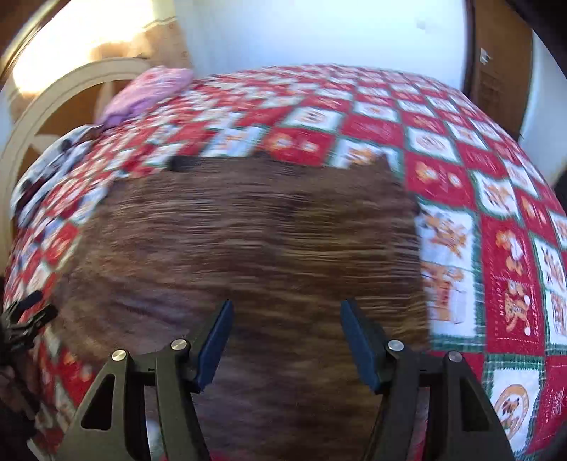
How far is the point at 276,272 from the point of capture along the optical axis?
148 mm

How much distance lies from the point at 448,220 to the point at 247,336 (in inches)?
7.92

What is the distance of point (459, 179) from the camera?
197 millimetres

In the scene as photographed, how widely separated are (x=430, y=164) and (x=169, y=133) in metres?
0.536

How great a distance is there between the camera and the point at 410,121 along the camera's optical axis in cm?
29.5

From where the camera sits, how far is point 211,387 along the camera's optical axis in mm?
107

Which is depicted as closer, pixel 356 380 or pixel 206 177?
pixel 356 380

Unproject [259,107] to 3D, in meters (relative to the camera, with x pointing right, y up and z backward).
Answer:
(-0.052, 0.276, -0.378)

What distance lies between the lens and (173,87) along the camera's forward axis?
87.6cm

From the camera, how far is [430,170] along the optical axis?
21.2 centimetres

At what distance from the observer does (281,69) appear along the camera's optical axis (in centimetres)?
78.1

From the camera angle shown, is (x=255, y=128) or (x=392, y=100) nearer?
(x=255, y=128)

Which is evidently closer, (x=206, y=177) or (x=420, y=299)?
(x=420, y=299)

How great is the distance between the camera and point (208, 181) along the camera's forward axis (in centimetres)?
21.5

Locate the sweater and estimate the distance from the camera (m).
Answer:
(248, 241), 0.163 m

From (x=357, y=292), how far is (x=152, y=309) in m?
0.145

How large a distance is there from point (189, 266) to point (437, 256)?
0.198 meters

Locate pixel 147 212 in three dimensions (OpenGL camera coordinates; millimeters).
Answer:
(-154, 34, -205)
